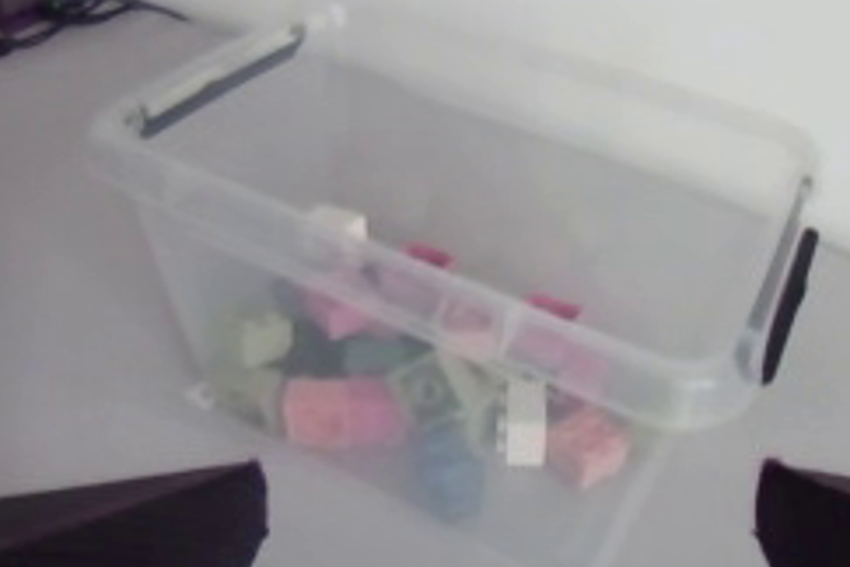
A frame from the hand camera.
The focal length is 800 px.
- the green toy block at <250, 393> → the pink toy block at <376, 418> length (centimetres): 8.9
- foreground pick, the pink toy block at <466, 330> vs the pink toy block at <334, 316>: pink toy block at <466, 330>
